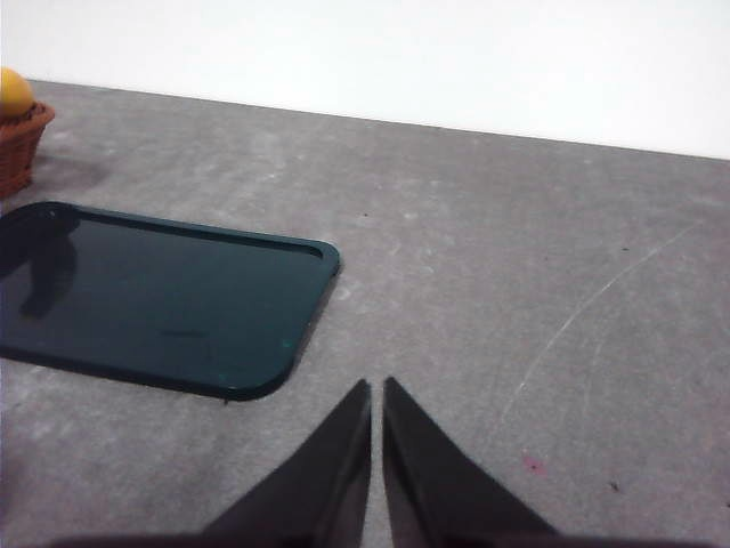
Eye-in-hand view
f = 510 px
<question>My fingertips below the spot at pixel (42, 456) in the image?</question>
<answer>no</answer>
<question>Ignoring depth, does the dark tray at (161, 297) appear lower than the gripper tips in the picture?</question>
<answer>no</answer>
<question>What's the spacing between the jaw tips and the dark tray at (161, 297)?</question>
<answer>25.5 centimeters</answer>
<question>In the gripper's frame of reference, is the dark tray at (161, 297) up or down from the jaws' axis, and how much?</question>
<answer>6.5 centimeters down</answer>
